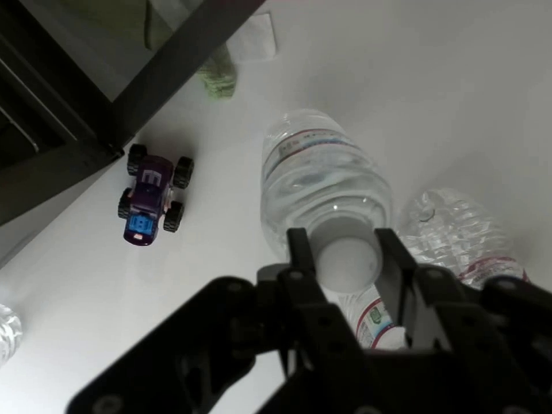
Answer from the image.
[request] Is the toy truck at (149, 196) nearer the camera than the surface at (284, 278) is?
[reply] no
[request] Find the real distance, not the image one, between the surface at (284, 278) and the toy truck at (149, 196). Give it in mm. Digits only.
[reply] 255
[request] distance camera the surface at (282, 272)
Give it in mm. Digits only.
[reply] 129
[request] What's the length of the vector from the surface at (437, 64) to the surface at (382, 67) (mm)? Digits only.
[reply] 48
